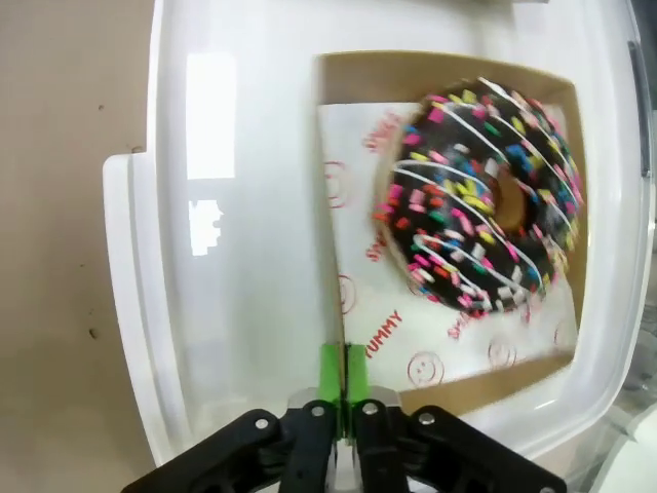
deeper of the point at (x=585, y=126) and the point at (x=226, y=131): the point at (x=585, y=126)
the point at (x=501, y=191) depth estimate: 13.1 cm
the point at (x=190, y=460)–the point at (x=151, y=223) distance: 7.7 cm
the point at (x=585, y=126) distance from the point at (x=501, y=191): 11.5 cm
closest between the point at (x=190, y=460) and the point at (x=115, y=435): the point at (x=190, y=460)
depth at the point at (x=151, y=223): 11.6 cm
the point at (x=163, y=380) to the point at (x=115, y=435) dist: 6.9 cm
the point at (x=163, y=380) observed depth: 12.5 cm
